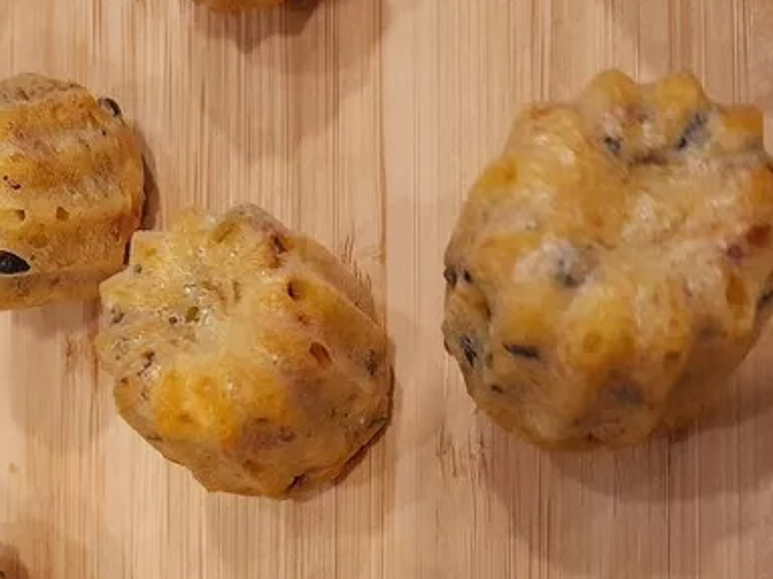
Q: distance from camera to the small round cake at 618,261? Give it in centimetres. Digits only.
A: 22.1
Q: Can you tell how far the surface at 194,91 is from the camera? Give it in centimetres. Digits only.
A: 27.9
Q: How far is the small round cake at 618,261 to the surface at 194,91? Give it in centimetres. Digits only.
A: 7.9
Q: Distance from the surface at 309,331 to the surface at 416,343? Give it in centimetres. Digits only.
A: 1.7
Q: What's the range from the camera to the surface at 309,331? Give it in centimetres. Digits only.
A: 24.9
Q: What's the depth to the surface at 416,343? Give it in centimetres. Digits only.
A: 26.0
